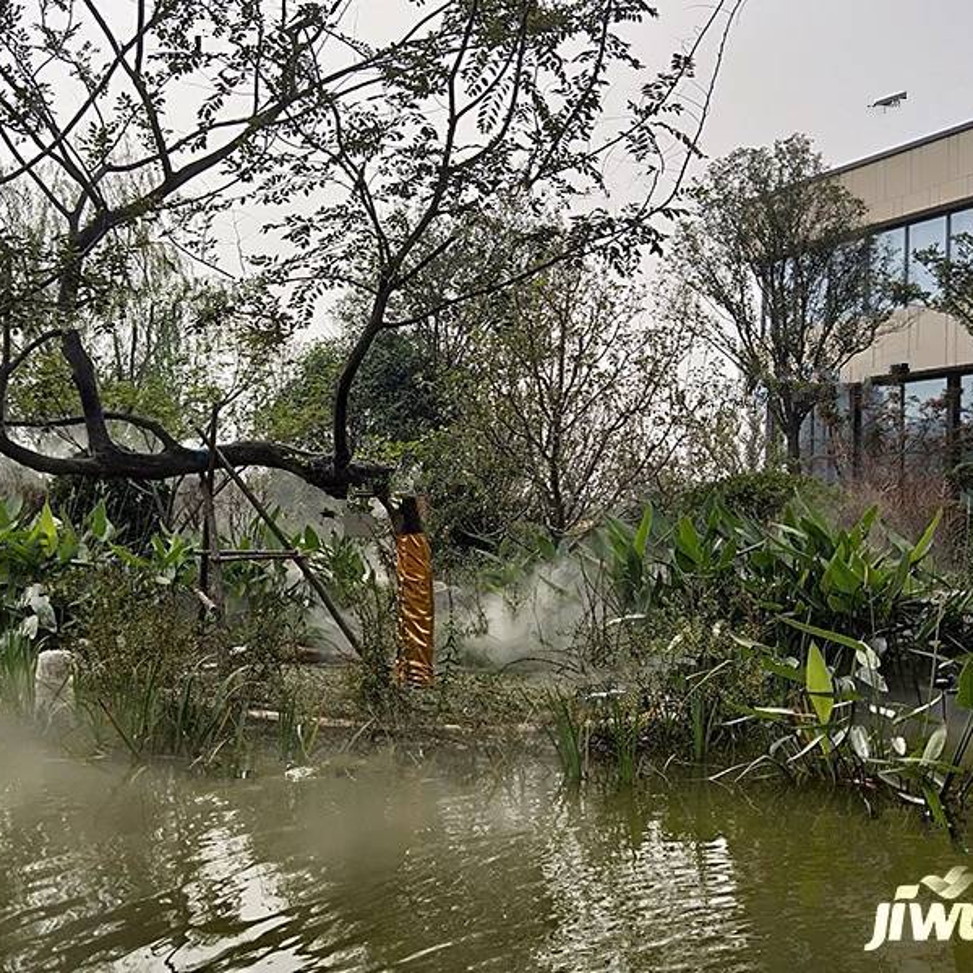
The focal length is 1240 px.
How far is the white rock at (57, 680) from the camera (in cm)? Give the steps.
Edge pixels: (50, 649), (50, 720)
Physical size ≈ 32.2 cm
Size in pixels = 720 − 649 = 71 px
Distance from the camera = focal length × physical size ÷ size in pixels = 1240 × 32.2 ÷ 71 = 562.4 cm
